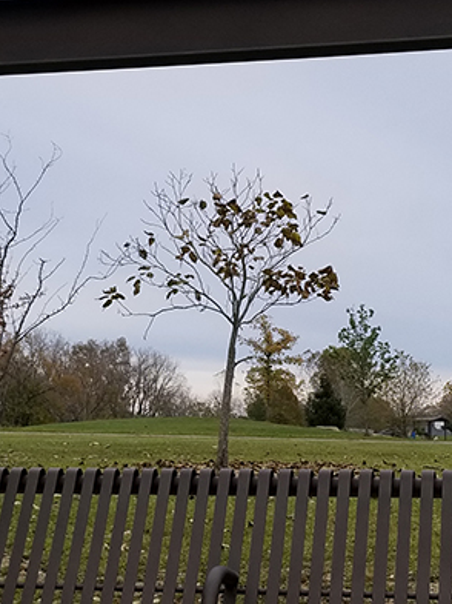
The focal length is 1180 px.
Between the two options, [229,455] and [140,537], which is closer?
[140,537]

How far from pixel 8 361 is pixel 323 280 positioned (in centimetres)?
281

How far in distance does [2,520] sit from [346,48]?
5.60 feet

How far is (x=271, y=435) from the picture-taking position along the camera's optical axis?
1087 cm

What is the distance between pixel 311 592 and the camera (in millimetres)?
3258

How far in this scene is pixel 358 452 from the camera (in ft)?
32.0

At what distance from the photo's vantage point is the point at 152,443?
414 inches

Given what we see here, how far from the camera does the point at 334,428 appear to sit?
1089 centimetres

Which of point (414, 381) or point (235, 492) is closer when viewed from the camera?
point (235, 492)

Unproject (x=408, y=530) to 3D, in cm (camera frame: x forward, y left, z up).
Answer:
(327, -51, -64)

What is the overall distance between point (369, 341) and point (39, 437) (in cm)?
328

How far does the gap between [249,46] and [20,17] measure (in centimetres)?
71

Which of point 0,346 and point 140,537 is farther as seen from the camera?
point 0,346

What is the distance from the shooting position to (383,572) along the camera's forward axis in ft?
10.4

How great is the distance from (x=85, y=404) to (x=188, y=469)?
25.6 feet

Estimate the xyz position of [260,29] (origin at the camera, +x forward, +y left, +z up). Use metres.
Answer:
(3.39, -0.10, 0.78)

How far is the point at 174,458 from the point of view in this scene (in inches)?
367

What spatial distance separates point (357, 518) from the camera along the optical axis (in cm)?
332

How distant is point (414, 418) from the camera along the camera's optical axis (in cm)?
1090

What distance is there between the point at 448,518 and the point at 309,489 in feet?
1.32

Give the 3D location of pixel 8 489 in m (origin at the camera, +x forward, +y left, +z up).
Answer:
(3.57, 0.66, -0.57)
